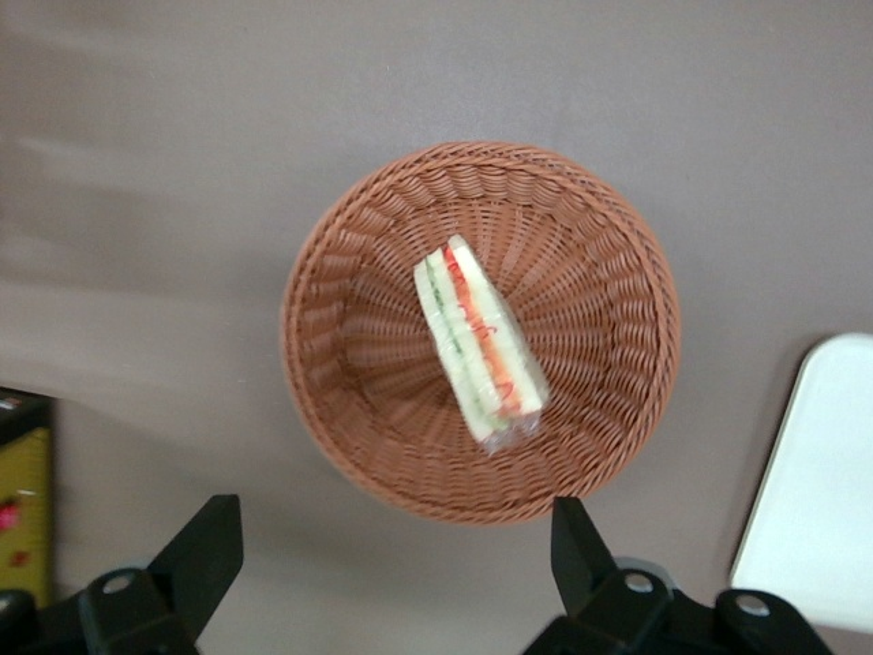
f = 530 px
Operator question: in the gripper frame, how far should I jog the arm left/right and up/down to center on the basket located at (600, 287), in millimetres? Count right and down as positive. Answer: 140, -47
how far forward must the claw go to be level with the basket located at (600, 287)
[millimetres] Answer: 263
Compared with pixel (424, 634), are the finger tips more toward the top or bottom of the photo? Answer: top
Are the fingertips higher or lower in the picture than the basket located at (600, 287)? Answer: lower
